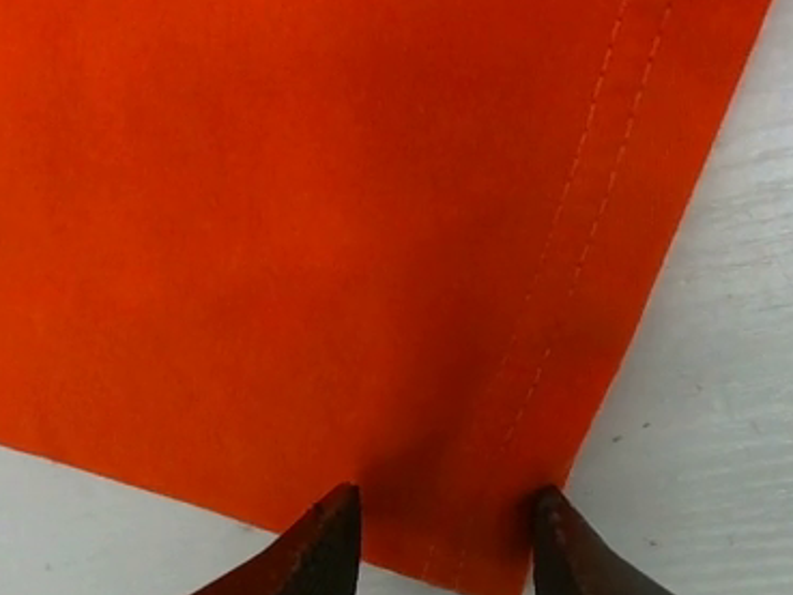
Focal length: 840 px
Question: Camera view: the orange cloth at column 235, row 200 left or right of the gripper?
Answer: Left!

Question: Along the approach axis only, how far from the fingertips to the orange cloth at column 235, row 200? In centimetres, please.
Answer: That'd be 2.9 centimeters.

